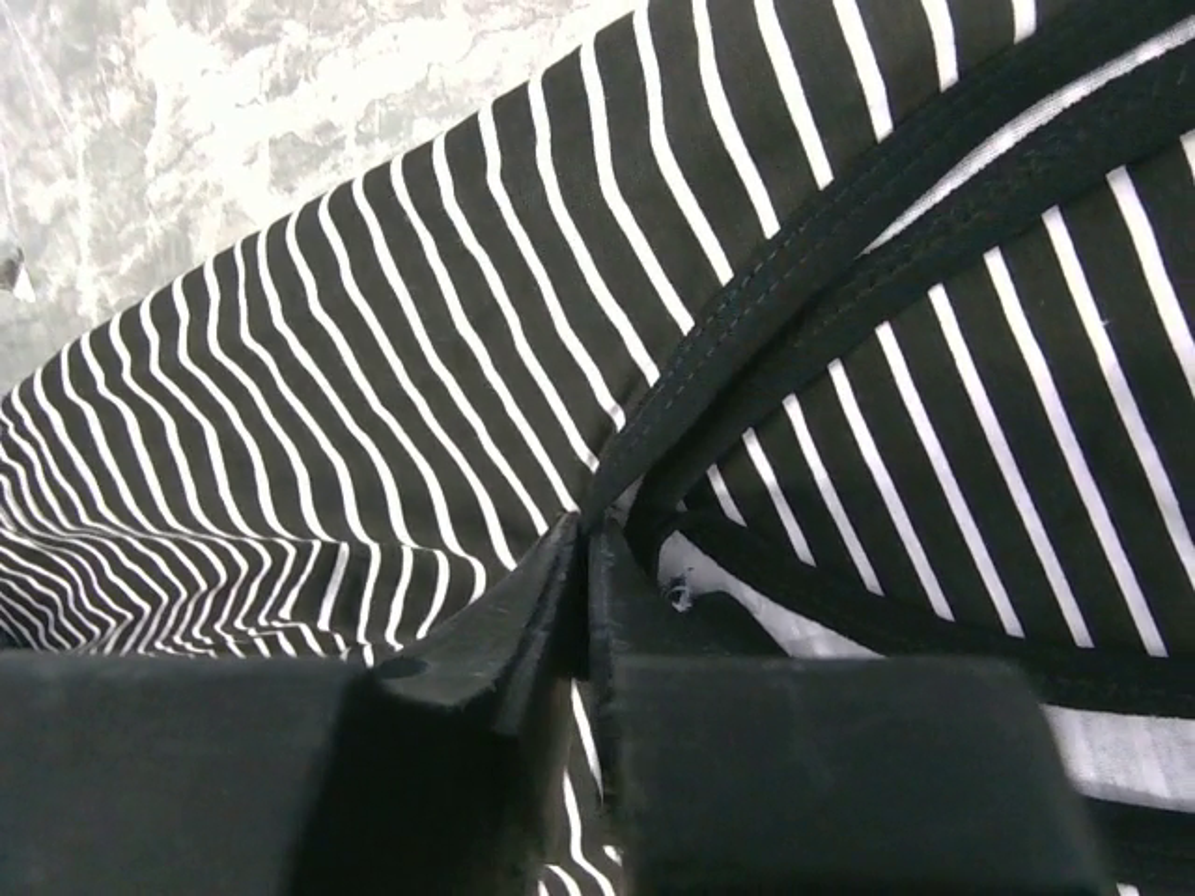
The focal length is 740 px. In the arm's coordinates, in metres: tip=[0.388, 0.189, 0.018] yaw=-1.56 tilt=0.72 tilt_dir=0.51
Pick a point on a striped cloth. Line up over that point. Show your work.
Striped cloth: at (295, 456)
Going straight down, the gripper lands at: (585, 535)
Error right in the picture ~ -0.080 m
Error up in the picture ~ 0.007 m
Picture right, in the arm's axes = (cos(yaw), sin(yaw)) = (cos(-1.56), sin(-1.56)) = (0.011, -1.000)
Picture up, in the arm's axes = (-sin(yaw), cos(yaw)) = (1.000, 0.011)
Move = error right * picture right + error up * picture up = -0.080 * (0.011, -1.000) + 0.007 * (1.000, 0.011) = (0.006, 0.080) m
New position = tip + move = (0.388, 0.189) + (0.006, 0.080) = (0.394, 0.269) m
Length of the move = sqrt(0.006**2 + 0.080**2) = 0.080 m
Already lined up (within 0.02 m)? 0.080 >= 0.02, so no
